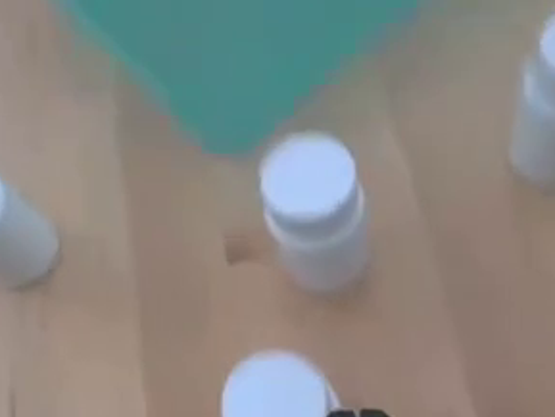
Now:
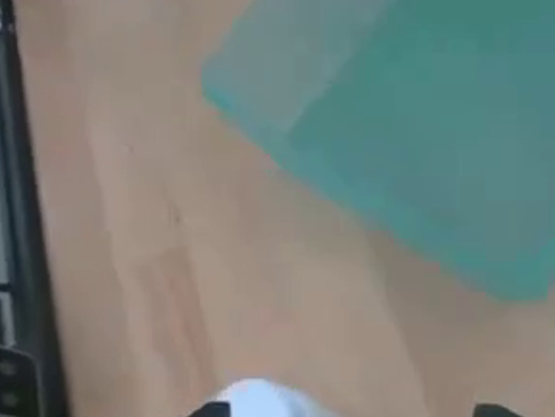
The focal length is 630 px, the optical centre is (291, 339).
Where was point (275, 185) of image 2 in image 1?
[59, 32]
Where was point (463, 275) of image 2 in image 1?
[186, 129]
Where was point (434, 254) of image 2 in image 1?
[169, 109]
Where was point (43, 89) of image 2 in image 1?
out of view
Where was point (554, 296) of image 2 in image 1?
[249, 156]
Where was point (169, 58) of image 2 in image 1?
out of view
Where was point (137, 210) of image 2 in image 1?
out of view
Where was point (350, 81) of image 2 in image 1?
out of view
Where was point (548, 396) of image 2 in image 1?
[221, 232]
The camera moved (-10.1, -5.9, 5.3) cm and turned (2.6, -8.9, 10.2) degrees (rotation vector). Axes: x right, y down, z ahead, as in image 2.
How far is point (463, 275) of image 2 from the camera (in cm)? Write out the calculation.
Same point in image 1: (186, 129)
Lens distortion: small
Without the rotation = (186, 129) rotated by (-2.6, 8.9, -10.2) degrees = (253, 176)
Shift in x = 253 - 463 = -210 px
Pixels from centre = 253 - 291 = -38 px
Depth = (focal length · move right - pixels from centre · move ahead) / shift = (630 · (-10.1) - (-38) · 5.3) / (-210) = (-6363 - (-201.4)) / (-210) = -6161.6 / (-210) = 29.3 cm
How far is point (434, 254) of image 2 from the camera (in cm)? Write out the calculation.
Same point in image 1: (169, 109)
Lens distortion: small
Without the rotation = (169, 109) rotated by (-2.6, 8.9, -10.2) degrees = (234, 161)
Shift in x = 234 - 434 = -200 px
Pixels from centre = 234 - 291 = -57 px
Depth = (focal length · move right - pixels from centre · move ahead) / shift = (630 · (-10.1) - (-57) · 5.3) / (-200) = (-6363 - (-302.1)) / (-200) = -6060.9 / (-200) = 30.3 cm
